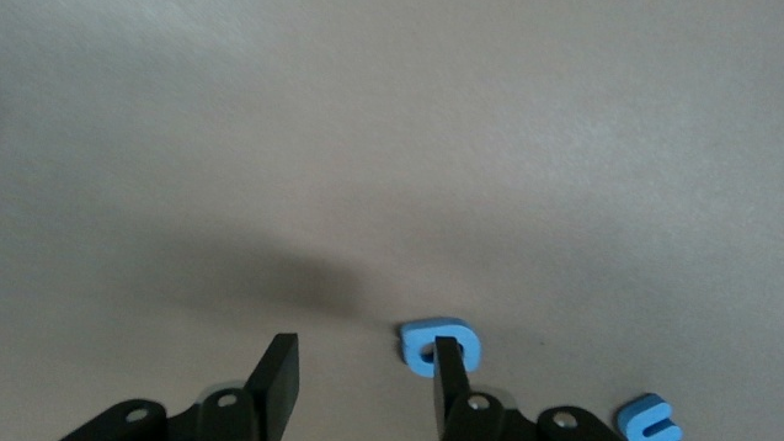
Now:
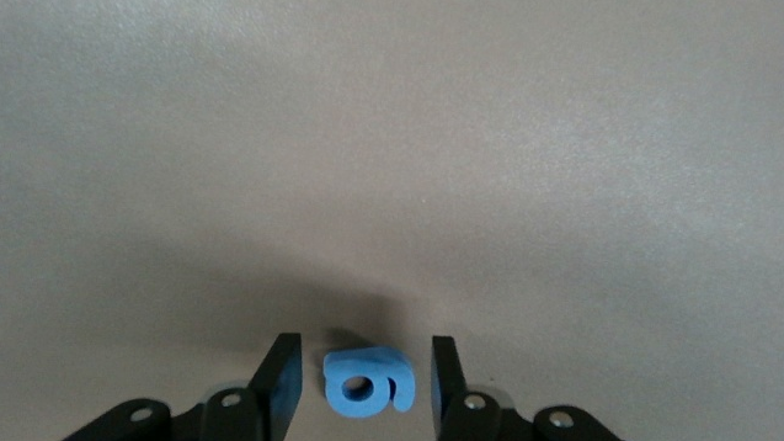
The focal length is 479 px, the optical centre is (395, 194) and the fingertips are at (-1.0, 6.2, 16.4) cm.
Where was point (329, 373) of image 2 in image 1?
[408, 340]
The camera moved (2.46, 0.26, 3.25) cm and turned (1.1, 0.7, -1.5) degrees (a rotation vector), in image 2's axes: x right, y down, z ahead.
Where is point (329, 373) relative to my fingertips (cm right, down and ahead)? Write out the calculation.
Same point in image 1: (408, 340)
Lens distortion: small
Corrected for the turn = (408, 340) rotated by (-1.1, -0.7, 1.5) degrees = (398, 350)
Parallax in x = 398 - 329 = 69 px
Pixels from centre = 398 - 395 = 3 px
Depth = (focal length * move right - pixels from centre * move ahead) / parallax = (479 * 2.46 - 3 * 3.25) / 69 = (1178.34 - 9.75) / 69 = 1168.59 / 69 = 16.9 cm
Right of the camera = (x - centre x) * depth / focal length = (329 - 395) * 16.9 / 479 = -2.3 cm
Down from the camera = (y - centre y) * depth / focal length = (373 - 194) * 16.9 / 479 = 6.3 cm
From the fingertips = (right, down, depth) - fingertips = (-2.3, 6.3, 16.9) - (-1.0, 6.2, 16.4) = (-1.3, 0.1, 0.5) cm
Would closing now pinch that exact spot? maybe
